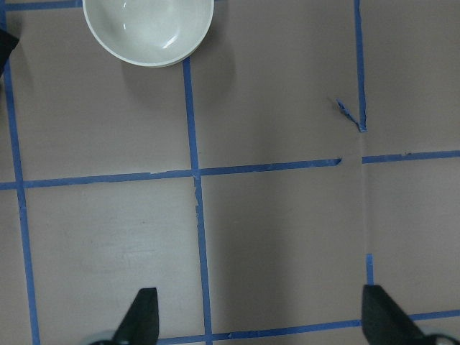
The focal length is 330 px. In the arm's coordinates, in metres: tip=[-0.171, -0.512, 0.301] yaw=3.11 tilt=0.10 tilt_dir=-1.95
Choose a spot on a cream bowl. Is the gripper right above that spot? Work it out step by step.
Cream bowl: pixel (149, 29)
Going straight down, the gripper lands at: (235, 210)
Gap right in the picture ≈ -0.111 m
Gap up in the picture ≈ 0.245 m
Picture right, in the arm's axes = (cos(yaw), sin(yaw)) = (cos(3.11), sin(3.11)) = (-1.000, 0.032)
Picture up, in the arm's axes = (-sin(yaw), cos(yaw)) = (-0.032, -1.000)
Move = gap right × picture right + gap up × picture up = -0.111 × (-1.000, 0.032) + 0.245 × (-0.032, -1.000) = (0.103, -0.249) m
New position = tip + move = (-0.171, -0.512) + (0.103, -0.249) = (-0.068, -0.761) m
Distance to move = √(0.103² + (-0.249)²) = 0.269 m
Lined up (within 0.02 m)? 0.269 ≥ 0.02, so no
